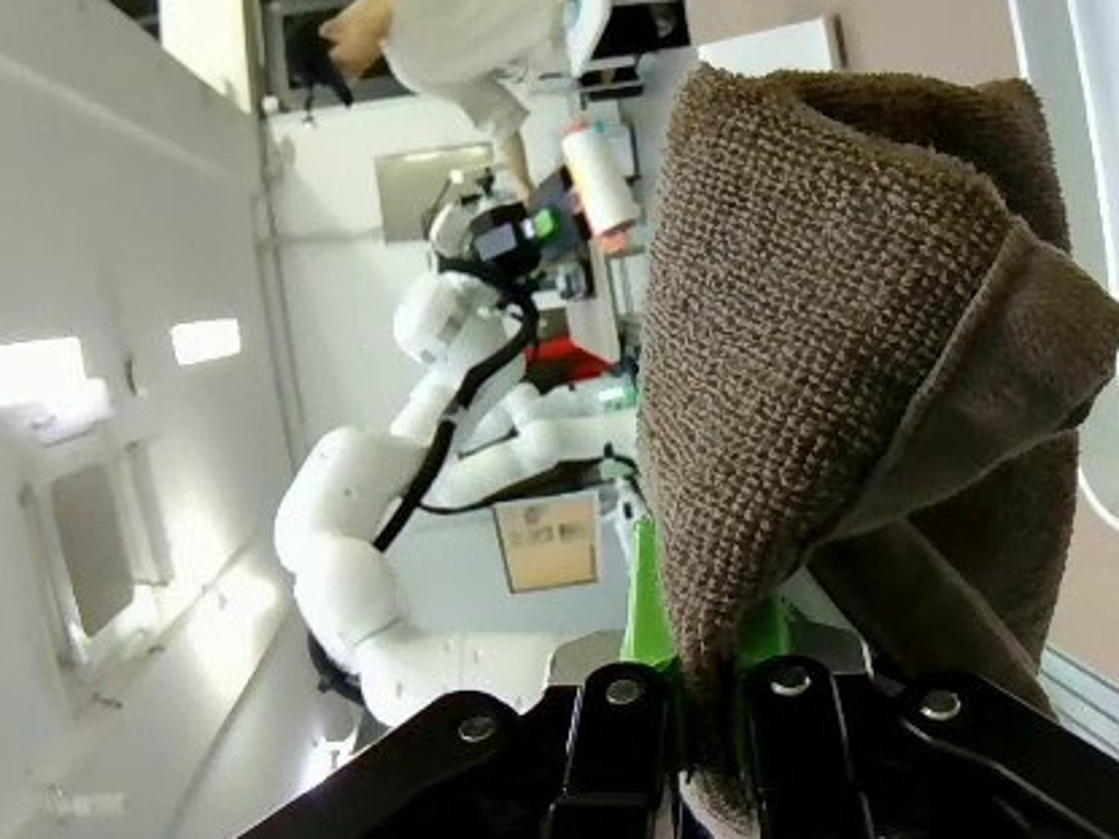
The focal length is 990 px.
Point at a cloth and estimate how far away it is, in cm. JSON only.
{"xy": [880, 343], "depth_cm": 10.5}
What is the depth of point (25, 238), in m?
2.623
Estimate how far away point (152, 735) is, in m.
2.707
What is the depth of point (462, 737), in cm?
9.5
